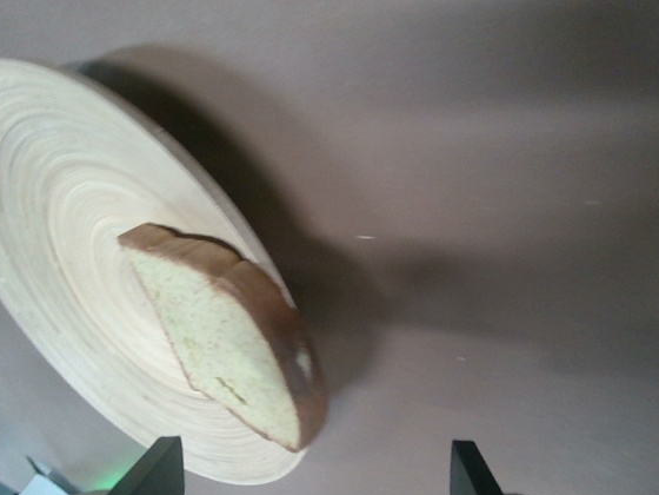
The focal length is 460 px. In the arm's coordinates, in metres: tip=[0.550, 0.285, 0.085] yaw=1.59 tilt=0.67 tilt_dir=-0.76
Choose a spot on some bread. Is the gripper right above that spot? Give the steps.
Bread: at (239, 342)
Spot straight below the gripper: (409, 324)
Gap right in the picture ≈ -0.068 m
Gap up in the picture ≈ -0.003 m
Picture right, in the arm's axes = (cos(yaw), sin(yaw)) = (cos(1.59), sin(1.59)) = (-0.019, 1.000)
Picture up, in the arm's axes = (-sin(yaw), cos(yaw)) = (-1.000, -0.019)
Move = gap right × picture right + gap up × picture up = -0.068 × (-0.019, 1.000) + (-0.003) × (-1.000, -0.019) = (0.004, -0.068) m
Target = tip + move = (0.550, 0.285) + (0.004, -0.068) = (0.554, 0.217) m
Length of the move = √(0.004² + (-0.068)²) = 0.068 m
Lined up (within 0.02 m)? 0.068 ≥ 0.02, so no
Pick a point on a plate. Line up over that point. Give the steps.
Plate: at (72, 170)
Spot straight below the gripper: (409, 324)
Gap right in the picture ≈ -0.219 m
Gap up in the picture ≈ 0.049 m
Picture right, in the arm's axes = (cos(yaw), sin(yaw)) = (cos(1.59), sin(1.59)) = (-0.019, 1.000)
Picture up, in the arm's axes = (-sin(yaw), cos(yaw)) = (-1.000, -0.019)
Move = gap right × picture right + gap up × picture up = -0.219 × (-0.019, 1.000) + 0.049 × (-1.000, -0.019) = (-0.045, -0.220) m
Target = tip + move = (0.550, 0.285) + (-0.045, -0.220) = (0.505, 0.065) m
Length of the move = √((-0.045)² + (-0.220)²) = 0.225 m
Already lined up (within 0.02 m)? 0.225 ≥ 0.02, so no
